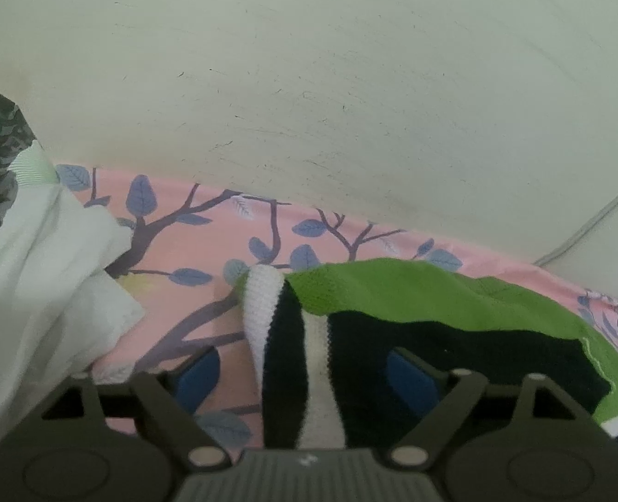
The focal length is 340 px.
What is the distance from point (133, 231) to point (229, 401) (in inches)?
4.93

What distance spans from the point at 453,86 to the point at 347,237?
0.155m

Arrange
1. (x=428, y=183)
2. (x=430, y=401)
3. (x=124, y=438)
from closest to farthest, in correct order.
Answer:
(x=124, y=438) < (x=430, y=401) < (x=428, y=183)

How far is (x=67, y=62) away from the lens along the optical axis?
0.596 ft

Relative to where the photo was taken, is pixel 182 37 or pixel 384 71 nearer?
pixel 182 37

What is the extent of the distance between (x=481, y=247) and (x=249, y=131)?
0.263 metres

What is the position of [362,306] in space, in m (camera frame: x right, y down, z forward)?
(0.033, 0.033, 0.210)

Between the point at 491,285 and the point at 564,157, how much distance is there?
16.3 cm

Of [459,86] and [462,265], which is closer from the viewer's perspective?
[459,86]

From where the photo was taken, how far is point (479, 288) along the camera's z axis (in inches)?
11.81

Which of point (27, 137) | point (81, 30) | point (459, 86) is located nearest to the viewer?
point (27, 137)

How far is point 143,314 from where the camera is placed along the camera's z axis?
0.493 feet

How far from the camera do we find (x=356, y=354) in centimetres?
18.1

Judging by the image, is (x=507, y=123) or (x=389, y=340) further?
(x=507, y=123)

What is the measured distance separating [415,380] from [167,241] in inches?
6.48

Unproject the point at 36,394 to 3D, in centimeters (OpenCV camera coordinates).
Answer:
(-9.5, 4.7, 8.6)

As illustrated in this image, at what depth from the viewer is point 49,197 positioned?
13.3cm

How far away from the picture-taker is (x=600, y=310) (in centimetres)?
41.3

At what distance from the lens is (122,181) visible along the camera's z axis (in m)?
0.237

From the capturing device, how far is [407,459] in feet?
0.188

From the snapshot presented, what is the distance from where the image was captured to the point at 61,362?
0.100 meters

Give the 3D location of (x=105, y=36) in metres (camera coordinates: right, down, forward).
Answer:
(-0.139, -0.155, 0.179)

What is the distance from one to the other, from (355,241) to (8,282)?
24.7 cm
